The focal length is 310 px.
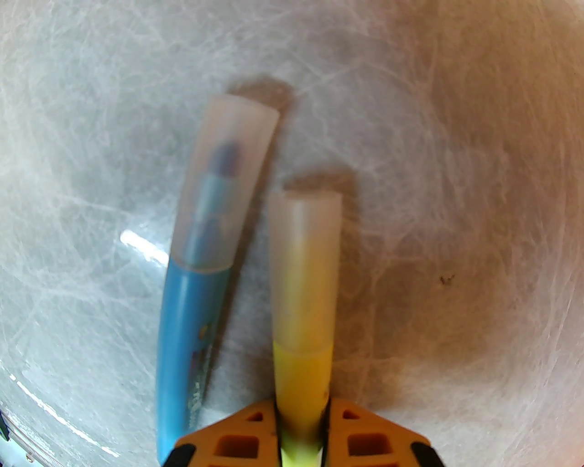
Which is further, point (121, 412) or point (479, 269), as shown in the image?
point (121, 412)

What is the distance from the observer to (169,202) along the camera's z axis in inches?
2.75

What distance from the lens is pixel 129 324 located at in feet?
0.267

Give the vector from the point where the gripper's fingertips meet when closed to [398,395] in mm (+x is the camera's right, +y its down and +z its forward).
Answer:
(32, -1, 0)

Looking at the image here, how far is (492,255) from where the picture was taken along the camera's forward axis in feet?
0.242

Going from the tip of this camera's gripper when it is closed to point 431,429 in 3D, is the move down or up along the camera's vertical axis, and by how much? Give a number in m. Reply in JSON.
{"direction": "down", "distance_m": 0.023}

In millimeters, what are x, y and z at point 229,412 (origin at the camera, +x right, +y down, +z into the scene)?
(-23, 56, 93)

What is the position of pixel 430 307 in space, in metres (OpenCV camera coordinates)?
(0.038, 0.016, 0.079)

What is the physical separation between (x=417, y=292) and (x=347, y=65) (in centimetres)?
6.0

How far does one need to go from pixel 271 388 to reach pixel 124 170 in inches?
3.00

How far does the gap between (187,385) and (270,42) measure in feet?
0.297

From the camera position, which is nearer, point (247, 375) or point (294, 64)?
point (294, 64)

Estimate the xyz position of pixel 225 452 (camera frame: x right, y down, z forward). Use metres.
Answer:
(-0.019, 0.053, 0.066)

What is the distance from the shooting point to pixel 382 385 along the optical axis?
0.088m

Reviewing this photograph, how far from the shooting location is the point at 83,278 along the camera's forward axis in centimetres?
7.7

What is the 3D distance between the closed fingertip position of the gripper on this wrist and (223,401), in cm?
2.6

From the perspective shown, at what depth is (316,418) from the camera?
77mm

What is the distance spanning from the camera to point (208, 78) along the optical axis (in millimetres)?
60

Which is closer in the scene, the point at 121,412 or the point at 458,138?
the point at 458,138

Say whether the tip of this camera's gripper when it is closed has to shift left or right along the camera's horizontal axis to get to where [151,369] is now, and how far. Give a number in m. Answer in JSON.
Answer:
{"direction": "left", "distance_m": 0.050}

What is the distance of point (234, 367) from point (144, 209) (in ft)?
0.170

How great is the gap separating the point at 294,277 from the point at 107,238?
0.053 metres

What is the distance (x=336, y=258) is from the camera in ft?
0.216

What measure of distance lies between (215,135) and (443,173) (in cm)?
5.4

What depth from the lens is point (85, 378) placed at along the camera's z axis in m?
0.091
